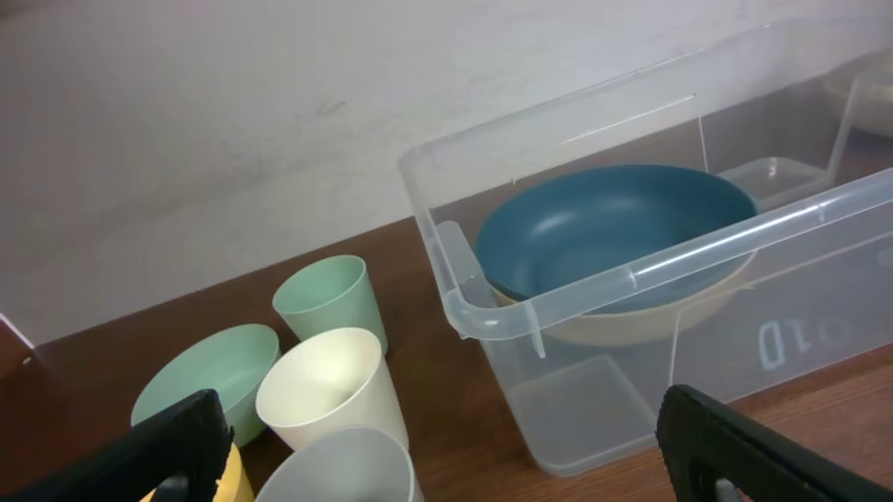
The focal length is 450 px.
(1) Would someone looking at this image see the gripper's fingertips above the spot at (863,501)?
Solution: Yes.
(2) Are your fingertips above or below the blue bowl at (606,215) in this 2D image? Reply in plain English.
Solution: In the 2D image, the fingertips are below the blue bowl at (606,215).
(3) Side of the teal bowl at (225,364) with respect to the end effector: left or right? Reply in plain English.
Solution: Left, as far as I can tell.
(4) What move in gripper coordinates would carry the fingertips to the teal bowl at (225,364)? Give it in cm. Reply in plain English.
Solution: It's 20.5 centimeters left, 20.3 centimeters down and 25.5 centimeters forward in the gripper's frame.
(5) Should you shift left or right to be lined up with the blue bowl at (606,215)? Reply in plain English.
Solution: Right!
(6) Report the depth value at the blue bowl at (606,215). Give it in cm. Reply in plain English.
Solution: Close to 42.0 centimeters.
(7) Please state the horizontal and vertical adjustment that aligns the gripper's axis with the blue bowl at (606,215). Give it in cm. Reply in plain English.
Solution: The alignment correction needed for the blue bowl at (606,215) in the tool frame is 14.7 centimeters right and 8.2 centimeters down.
